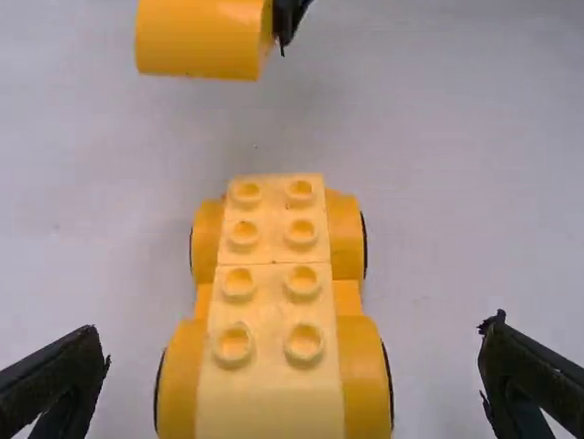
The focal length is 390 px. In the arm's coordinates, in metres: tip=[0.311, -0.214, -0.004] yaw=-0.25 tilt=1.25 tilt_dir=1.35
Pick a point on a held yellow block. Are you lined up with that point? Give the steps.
Held yellow block: pixel (203, 28)
Spot straight below the gripper: (291, 345)
Error right in the picture ≈ -0.015 m
Error up in the picture ≈ 0.055 m
Picture right, in the arm's axes = (cos(yaw), sin(yaw)) = (cos(-0.25), sin(-0.25)) = (0.969, -0.247)
Picture up, in the arm's axes = (-sin(yaw), cos(yaw)) = (0.247, 0.969)
Move = error right × picture right + error up × picture up = -0.015 × (0.969, -0.247) + 0.055 × (0.247, 0.969) = (-0.001, 0.057) m
New position = tip + move = (0.311, -0.214) + (-0.001, 0.057) = (0.310, -0.157) m
Distance to move = √((-0.001)² + 0.057²) = 0.057 m
Lined up (within 0.02 m)? 0.057 ≥ 0.02, so no
